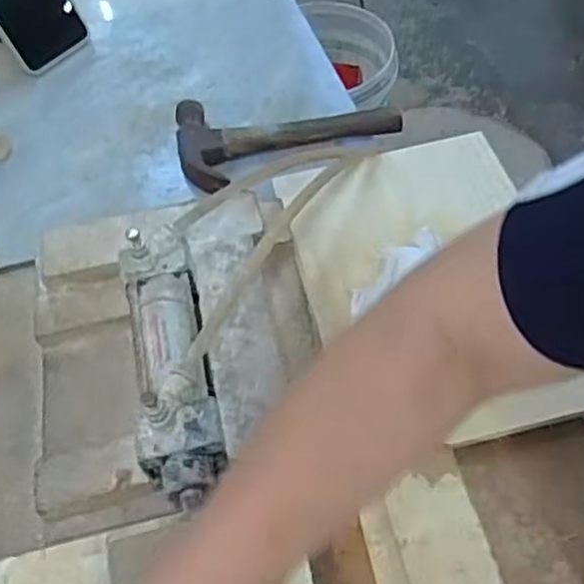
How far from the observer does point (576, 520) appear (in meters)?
0.398

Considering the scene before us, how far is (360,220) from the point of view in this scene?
1.672 feet

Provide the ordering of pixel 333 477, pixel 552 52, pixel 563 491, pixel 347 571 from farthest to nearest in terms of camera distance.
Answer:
pixel 552 52 > pixel 563 491 > pixel 347 571 > pixel 333 477

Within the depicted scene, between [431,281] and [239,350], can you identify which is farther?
[239,350]

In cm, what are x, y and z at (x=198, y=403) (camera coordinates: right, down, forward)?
(-5.1, 6.0, 38.6)

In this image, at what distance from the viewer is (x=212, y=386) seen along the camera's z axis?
40.9 centimetres

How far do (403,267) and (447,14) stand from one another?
4.999 feet

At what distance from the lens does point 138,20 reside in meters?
0.709

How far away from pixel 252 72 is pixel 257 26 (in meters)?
0.083

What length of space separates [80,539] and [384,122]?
1.281ft

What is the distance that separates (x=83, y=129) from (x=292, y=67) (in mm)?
200

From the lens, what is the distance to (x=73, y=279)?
0.467m

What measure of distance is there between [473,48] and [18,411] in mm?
1535

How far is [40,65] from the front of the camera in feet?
2.167

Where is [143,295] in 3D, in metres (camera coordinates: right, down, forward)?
(-0.093, 0.002, 0.435)

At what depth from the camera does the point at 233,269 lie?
45.0 centimetres

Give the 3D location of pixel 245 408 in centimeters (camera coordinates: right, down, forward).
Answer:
(-2.7, 6.5, 39.8)

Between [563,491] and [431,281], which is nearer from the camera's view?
[431,281]

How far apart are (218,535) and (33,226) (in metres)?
0.369

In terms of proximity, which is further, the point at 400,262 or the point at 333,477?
the point at 400,262

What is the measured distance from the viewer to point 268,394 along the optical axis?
0.403 meters

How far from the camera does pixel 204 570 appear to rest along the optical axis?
27.1 cm

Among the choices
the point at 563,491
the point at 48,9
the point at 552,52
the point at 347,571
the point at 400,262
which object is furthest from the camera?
the point at 552,52
